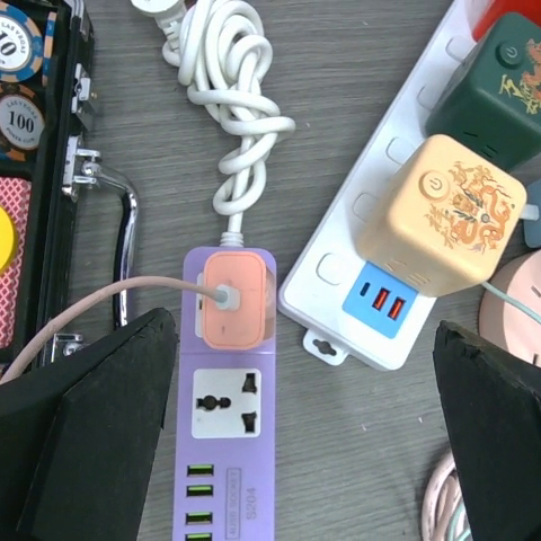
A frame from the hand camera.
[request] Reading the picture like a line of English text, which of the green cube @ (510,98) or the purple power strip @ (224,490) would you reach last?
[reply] The green cube.
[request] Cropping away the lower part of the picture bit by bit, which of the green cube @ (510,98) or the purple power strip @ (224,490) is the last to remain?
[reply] The green cube.
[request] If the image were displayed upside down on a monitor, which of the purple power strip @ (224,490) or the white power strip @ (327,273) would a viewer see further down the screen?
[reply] The white power strip.
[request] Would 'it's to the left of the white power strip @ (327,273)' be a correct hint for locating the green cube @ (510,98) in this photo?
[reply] No.
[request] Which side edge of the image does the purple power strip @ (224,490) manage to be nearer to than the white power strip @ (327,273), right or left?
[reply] Left.
